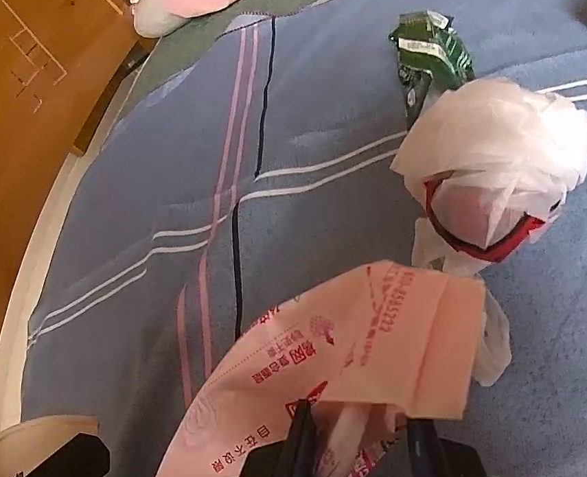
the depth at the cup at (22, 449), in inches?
Roughly 5.0 in from the viewpoint.
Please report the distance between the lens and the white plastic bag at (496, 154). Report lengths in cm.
12.8 cm.
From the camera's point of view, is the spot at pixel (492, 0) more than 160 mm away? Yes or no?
yes
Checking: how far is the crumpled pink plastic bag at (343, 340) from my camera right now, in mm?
About 107 mm from the camera.
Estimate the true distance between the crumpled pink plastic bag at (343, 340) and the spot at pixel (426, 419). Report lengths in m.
About 0.030 m, straight-line.
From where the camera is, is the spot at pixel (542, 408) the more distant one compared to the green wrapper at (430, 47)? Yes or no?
no
